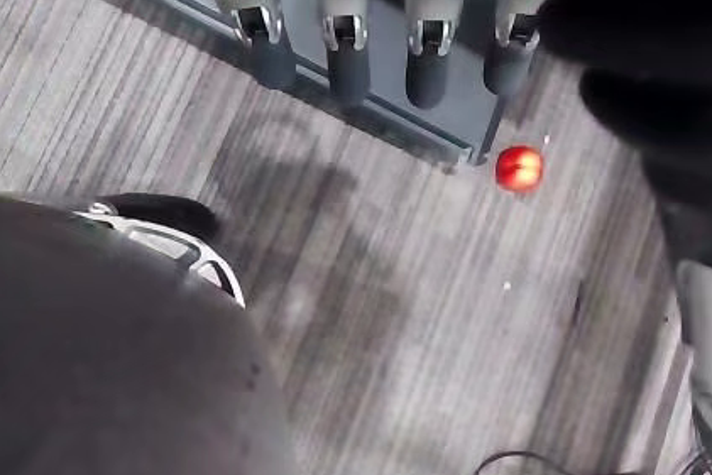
The small red light has a width of six centimetres.
The range from the camera to the small red light is sixty-six centimetres.
